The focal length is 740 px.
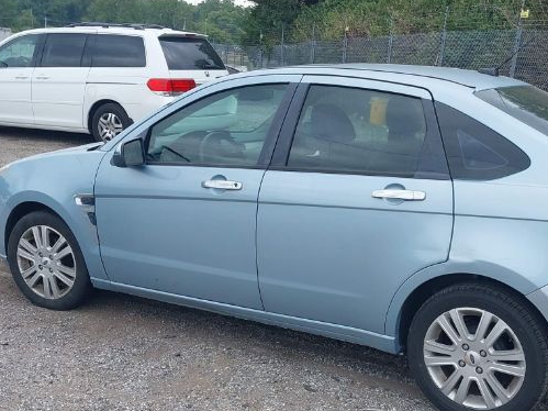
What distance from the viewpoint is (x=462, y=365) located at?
3482mm

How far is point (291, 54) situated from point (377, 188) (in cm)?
2228

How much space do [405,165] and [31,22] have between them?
64.0 metres

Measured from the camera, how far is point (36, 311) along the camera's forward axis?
16.8 feet

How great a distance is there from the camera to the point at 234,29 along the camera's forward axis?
1795 inches

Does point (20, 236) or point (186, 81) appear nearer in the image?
point (20, 236)

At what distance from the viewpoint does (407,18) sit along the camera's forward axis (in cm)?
2029

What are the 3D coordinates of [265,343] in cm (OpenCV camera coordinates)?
(-5, 86, 459)

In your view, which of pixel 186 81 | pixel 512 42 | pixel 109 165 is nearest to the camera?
pixel 109 165

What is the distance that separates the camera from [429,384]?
3619 millimetres

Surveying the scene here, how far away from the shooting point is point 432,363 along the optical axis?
11.7 ft

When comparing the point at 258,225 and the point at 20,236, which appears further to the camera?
the point at 20,236

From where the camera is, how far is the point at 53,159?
16.6 feet

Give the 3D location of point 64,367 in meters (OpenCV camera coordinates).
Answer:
(-1.18, 0.92, 4.26)

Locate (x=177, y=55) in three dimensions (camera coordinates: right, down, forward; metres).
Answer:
(-1.44, -2.26, 11.41)

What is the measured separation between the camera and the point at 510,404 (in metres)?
3.37

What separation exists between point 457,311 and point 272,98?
5.39 ft

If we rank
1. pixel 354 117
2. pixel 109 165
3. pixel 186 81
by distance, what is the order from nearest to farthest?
pixel 354 117 → pixel 109 165 → pixel 186 81

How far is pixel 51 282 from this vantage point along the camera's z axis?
509 centimetres

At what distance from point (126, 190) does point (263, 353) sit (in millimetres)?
1297

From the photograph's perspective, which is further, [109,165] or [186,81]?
[186,81]

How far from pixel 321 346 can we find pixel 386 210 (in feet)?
4.24

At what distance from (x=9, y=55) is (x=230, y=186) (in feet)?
32.1
